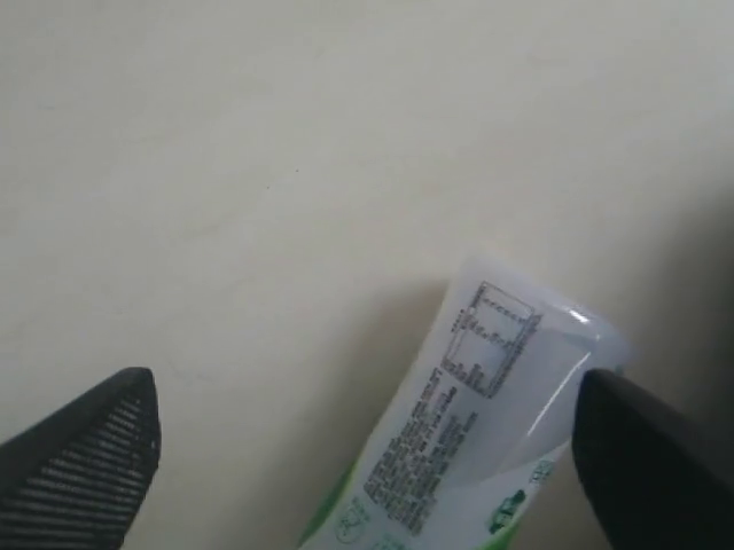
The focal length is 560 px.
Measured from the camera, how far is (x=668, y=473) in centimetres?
8.8

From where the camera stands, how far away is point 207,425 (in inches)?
10.06

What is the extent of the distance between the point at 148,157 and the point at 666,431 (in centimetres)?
23.6

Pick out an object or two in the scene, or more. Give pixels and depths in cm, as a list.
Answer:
- bottle (482,423): 18.2 cm

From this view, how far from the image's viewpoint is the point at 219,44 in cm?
25.8

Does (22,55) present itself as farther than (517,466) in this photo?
Yes

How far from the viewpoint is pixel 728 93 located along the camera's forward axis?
23.7 centimetres

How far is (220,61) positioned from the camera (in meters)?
0.258

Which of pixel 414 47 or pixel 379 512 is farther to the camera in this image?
pixel 414 47

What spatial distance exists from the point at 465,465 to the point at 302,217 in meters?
0.125

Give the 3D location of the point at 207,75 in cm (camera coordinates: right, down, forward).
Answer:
(-7.2, -8.1, 25.9)

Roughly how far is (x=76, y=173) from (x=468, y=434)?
20.8 cm

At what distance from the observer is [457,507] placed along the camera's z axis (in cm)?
18.8

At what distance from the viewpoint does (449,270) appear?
0.807 feet

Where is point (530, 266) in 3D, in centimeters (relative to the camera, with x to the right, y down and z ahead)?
(7.1, 0.6, 24.3)

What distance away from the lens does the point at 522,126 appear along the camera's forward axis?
0.802 feet

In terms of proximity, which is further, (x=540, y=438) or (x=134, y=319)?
(x=134, y=319)
